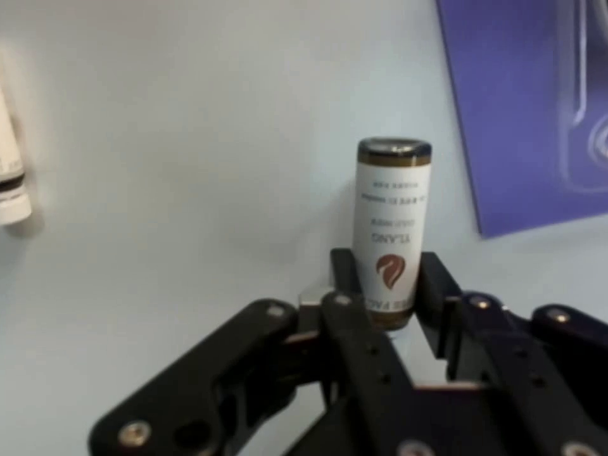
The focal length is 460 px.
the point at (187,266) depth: 0.216 m
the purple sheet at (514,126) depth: 0.177 m
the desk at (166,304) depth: 0.226 m
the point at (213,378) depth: 0.094 m
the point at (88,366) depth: 0.247 m
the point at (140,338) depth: 0.236 m
